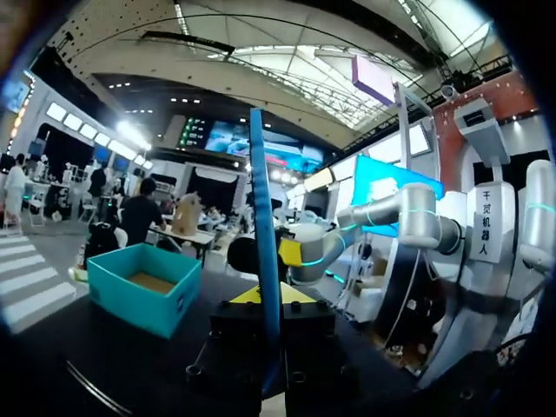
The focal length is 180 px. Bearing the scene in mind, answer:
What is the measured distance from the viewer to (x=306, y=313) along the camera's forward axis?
0.07 meters

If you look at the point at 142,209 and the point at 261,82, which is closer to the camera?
the point at 142,209

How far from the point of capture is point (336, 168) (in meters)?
5.46

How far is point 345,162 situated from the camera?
5.07 metres

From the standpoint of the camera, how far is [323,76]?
404.1cm

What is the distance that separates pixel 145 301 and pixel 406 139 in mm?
2598

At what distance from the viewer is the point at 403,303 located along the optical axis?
1.36m

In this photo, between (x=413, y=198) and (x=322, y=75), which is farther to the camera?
(x=322, y=75)

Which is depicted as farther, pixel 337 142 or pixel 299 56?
pixel 337 142

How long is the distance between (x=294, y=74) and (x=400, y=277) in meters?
5.68

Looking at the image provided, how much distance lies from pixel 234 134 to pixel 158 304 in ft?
22.39

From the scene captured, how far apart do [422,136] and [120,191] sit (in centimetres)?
751.9

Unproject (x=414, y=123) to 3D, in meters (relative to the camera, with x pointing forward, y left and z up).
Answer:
(2.309, -2.496, 1.609)

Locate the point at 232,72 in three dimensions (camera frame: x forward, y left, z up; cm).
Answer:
(447.8, 139.2, 448.2)

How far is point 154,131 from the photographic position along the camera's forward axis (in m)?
5.42

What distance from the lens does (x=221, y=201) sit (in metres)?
6.48

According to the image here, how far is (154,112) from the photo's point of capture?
5.17 meters

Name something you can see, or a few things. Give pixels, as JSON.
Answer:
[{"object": "insole", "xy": [262, 235]}]
